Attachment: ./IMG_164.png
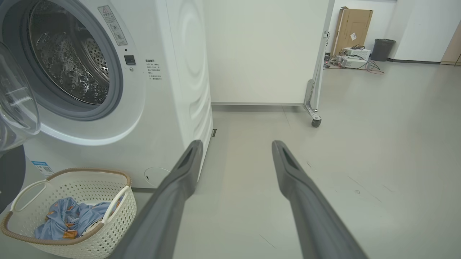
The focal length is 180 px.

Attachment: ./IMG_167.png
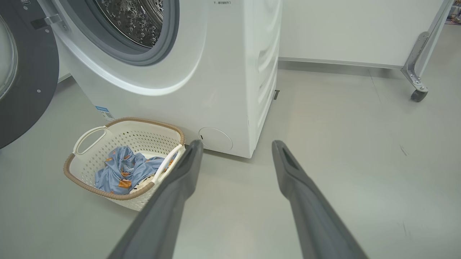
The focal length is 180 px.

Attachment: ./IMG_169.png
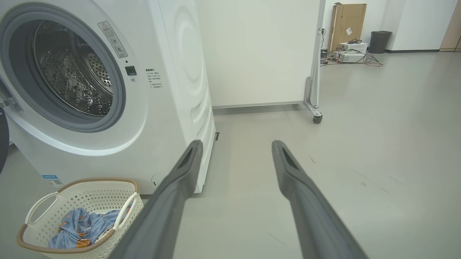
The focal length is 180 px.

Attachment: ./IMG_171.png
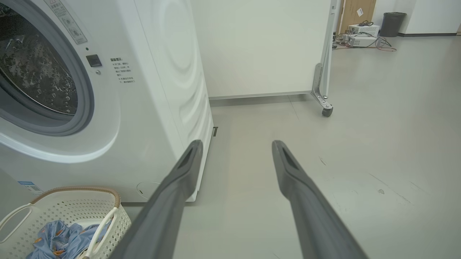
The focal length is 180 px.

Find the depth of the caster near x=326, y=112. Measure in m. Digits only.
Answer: 0.90
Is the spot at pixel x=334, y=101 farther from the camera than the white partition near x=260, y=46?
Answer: yes
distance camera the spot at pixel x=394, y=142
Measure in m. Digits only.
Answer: 0.71
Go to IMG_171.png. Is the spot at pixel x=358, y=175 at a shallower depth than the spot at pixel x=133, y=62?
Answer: no
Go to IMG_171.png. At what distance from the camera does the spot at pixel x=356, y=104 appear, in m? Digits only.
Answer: 0.98
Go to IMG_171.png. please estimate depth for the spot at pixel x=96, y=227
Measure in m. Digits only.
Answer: 0.46
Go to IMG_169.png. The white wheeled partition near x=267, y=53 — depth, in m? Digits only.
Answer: 0.98
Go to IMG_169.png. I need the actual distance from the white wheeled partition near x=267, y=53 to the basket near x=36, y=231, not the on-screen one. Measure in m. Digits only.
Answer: 1.19
